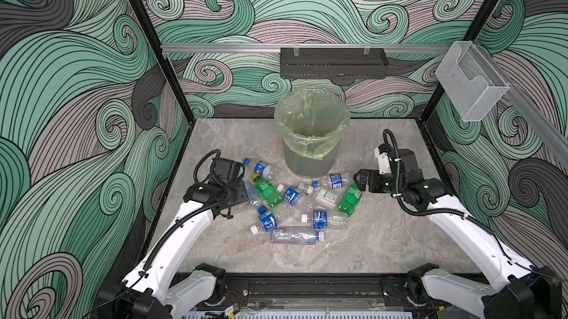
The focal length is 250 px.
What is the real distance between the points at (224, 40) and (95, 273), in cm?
86.4
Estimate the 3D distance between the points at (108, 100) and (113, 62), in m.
0.121
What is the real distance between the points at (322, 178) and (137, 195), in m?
0.681
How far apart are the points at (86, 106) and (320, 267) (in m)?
0.829
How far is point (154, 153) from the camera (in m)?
0.972
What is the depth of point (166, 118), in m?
1.061
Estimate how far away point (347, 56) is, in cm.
96.4
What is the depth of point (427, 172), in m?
1.037
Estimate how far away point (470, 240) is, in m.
0.460
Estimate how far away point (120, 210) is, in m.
0.789
